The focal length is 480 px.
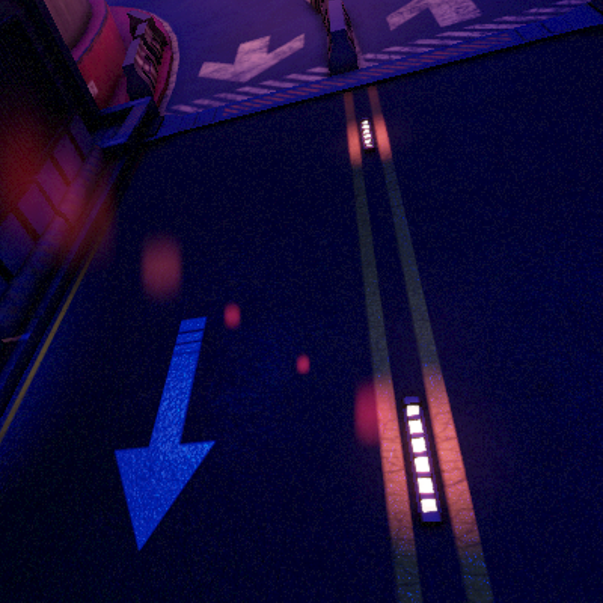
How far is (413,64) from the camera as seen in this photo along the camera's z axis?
1040 cm

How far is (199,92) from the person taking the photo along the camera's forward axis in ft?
41.8

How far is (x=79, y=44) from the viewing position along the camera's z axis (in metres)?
13.8

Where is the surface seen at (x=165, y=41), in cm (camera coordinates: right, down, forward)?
(-458, -850, 1652)

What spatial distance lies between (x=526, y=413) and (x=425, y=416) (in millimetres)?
844

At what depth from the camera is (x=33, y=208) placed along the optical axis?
7.59 m

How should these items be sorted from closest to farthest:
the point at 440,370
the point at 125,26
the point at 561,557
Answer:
the point at 561,557 < the point at 440,370 < the point at 125,26

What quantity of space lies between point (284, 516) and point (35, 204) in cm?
646

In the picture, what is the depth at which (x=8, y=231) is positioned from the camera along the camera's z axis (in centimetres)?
693

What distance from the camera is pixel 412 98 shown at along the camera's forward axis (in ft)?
30.9

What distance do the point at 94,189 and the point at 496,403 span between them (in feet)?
27.4

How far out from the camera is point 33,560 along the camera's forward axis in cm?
419

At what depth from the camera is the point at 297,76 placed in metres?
11.8

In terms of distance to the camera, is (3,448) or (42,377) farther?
(42,377)

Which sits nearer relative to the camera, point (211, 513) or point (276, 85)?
point (211, 513)

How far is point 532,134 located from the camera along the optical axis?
297 inches

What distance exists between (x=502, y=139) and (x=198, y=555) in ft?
23.1

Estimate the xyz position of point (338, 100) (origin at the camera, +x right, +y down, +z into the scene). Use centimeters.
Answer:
(70, -400, 1020)

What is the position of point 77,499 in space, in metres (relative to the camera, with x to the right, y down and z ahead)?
(-2.27, 2.01, 4.57)

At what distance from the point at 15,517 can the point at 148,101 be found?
394 inches

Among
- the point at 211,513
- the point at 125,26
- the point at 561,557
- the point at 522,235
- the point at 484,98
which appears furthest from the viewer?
the point at 125,26

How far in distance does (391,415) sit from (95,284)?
5.12 meters

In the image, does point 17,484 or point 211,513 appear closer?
point 211,513
